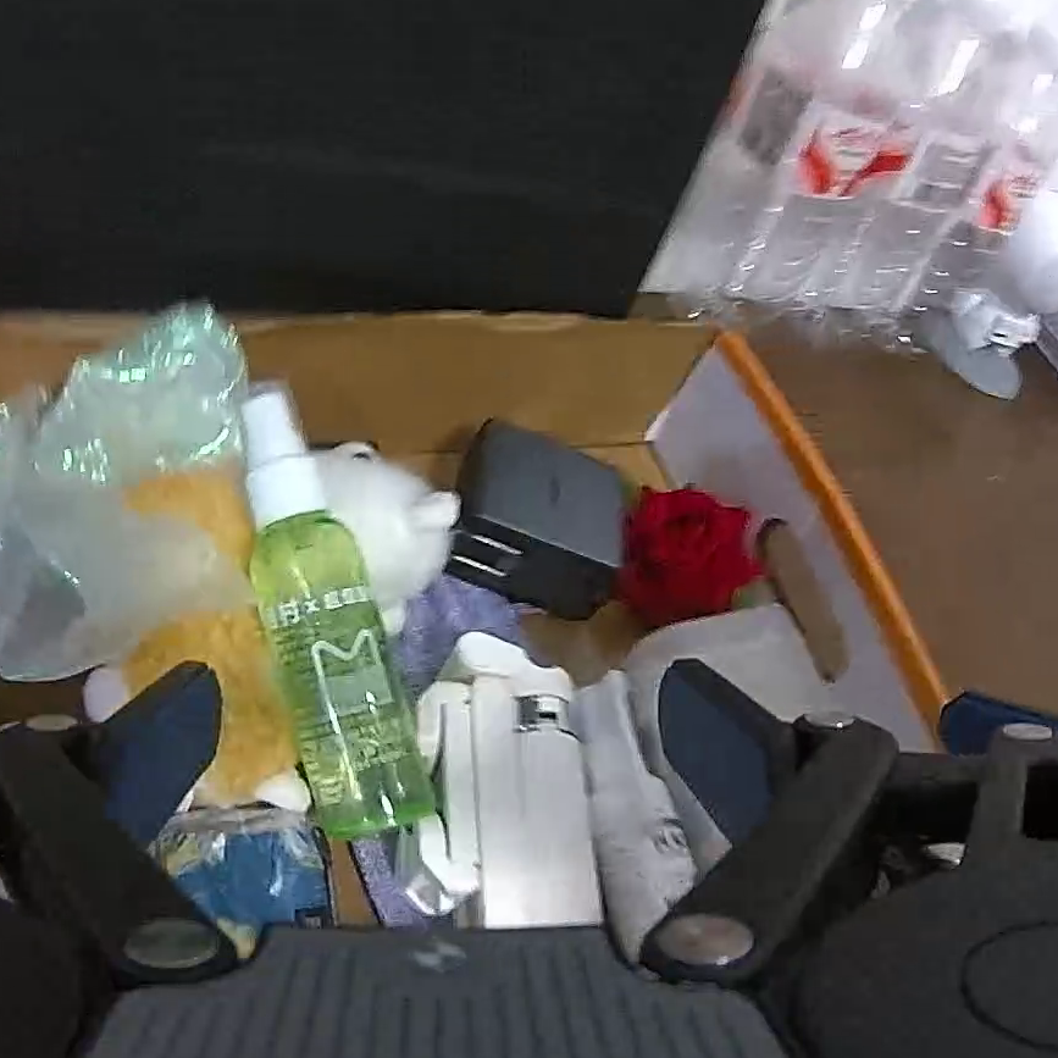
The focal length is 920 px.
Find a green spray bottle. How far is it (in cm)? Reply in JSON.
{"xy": [345, 701], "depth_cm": 22.6}
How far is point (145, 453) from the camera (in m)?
0.23
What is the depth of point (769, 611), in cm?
29.4
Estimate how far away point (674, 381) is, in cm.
37.0
